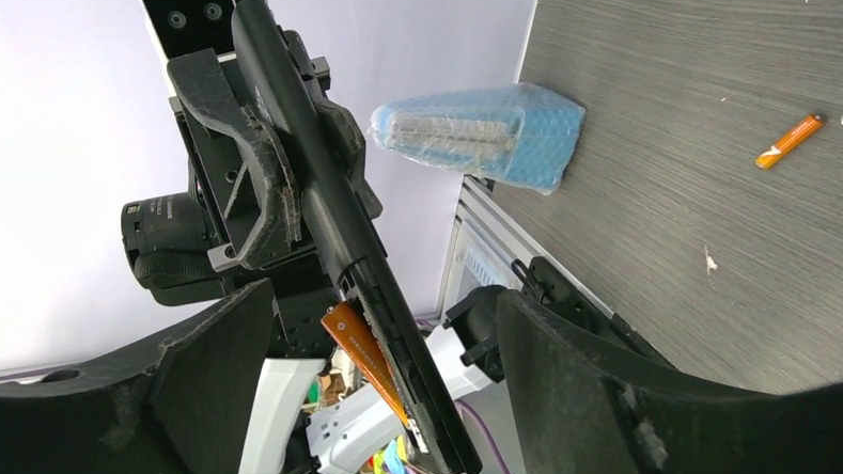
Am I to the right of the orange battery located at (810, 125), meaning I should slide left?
nope

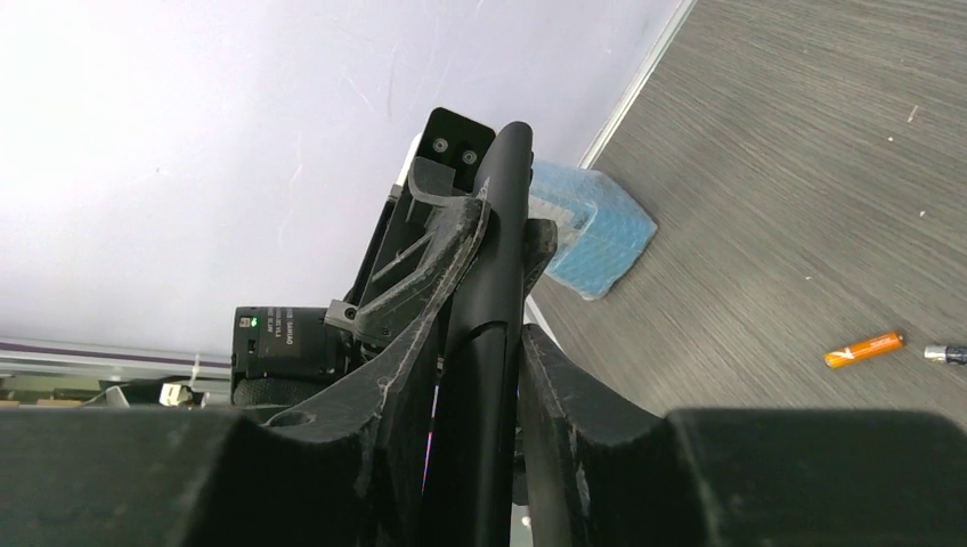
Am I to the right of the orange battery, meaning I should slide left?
nope

